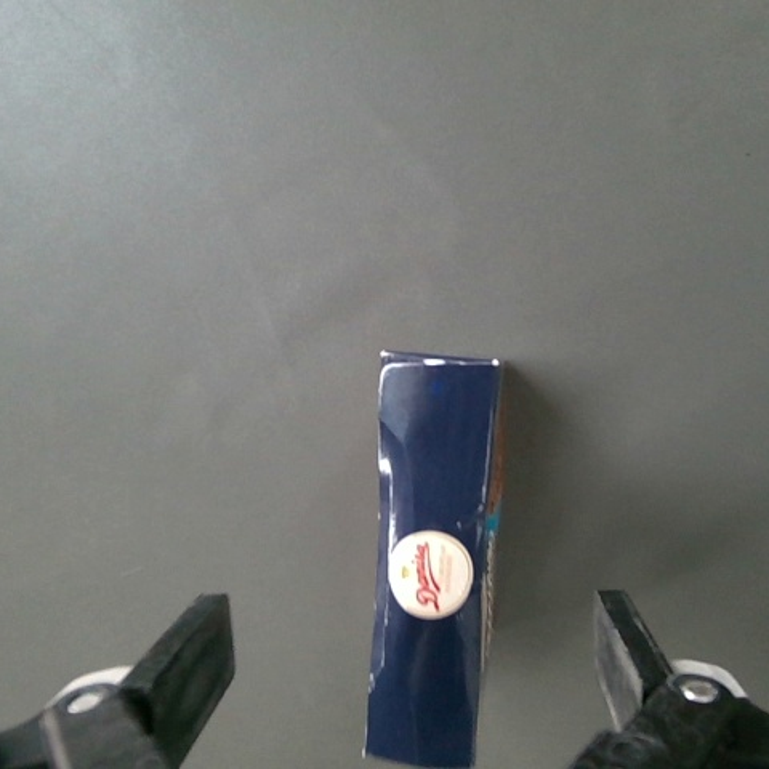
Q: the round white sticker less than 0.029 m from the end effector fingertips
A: Nope
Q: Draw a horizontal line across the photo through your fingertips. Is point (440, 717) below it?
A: Yep.
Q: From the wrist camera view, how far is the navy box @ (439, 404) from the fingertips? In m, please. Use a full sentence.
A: Distance from the claw tips to the navy box is estimated at 0.063 m.
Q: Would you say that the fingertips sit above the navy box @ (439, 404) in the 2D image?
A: Nope.
